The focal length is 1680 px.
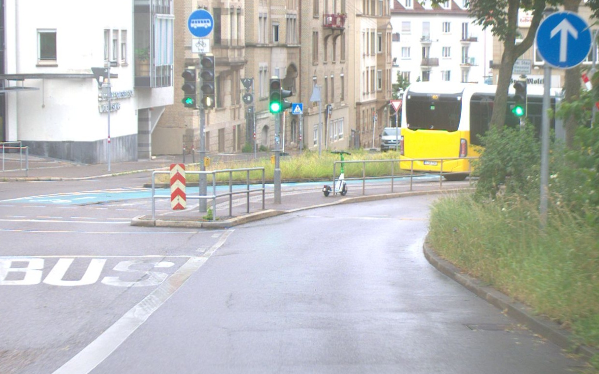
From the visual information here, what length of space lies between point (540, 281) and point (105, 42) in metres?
56.8

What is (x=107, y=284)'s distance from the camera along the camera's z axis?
1893 centimetres

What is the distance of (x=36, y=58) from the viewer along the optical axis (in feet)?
235

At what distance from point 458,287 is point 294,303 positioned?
9.59 feet

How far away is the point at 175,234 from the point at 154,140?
52.2m

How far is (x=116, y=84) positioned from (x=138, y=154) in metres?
4.63

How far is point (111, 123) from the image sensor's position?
71.6 m

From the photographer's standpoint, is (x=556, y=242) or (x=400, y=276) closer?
(x=556, y=242)

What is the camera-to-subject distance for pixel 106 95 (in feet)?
233

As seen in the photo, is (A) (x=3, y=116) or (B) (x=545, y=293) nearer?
(B) (x=545, y=293)

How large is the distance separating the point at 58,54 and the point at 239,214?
4604cm

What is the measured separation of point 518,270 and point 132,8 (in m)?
58.6

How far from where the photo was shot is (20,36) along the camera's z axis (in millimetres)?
70870

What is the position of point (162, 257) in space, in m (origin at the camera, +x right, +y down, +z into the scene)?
(-1.88, 0.97, 23.04)

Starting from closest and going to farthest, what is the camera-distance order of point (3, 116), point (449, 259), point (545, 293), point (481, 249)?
1. point (545, 293)
2. point (481, 249)
3. point (449, 259)
4. point (3, 116)

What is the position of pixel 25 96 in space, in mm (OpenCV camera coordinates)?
(-11655, -3848, 71176)

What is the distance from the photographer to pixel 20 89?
7099cm

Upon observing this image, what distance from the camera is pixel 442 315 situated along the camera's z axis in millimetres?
15725

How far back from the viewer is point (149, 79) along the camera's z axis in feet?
252

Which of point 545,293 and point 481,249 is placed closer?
point 545,293

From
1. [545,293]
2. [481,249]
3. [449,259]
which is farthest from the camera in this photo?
[449,259]

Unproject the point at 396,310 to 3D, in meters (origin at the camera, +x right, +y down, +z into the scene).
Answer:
(0.95, 1.20, 16.42)

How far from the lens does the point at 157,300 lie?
1715cm
